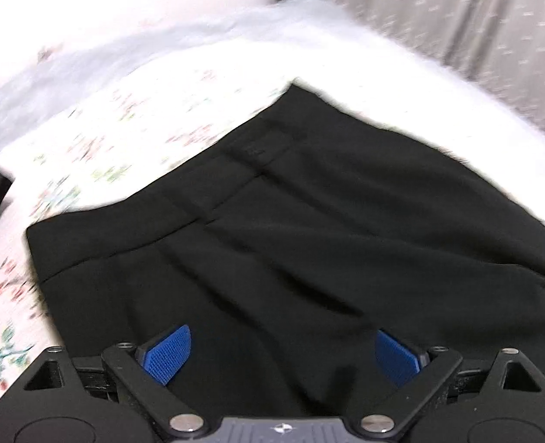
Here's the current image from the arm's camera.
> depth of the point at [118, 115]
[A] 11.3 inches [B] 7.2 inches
A
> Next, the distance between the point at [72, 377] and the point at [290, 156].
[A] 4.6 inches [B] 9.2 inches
B
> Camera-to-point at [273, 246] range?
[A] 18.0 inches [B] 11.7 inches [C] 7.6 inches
C
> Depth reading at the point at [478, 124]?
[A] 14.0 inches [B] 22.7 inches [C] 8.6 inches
B
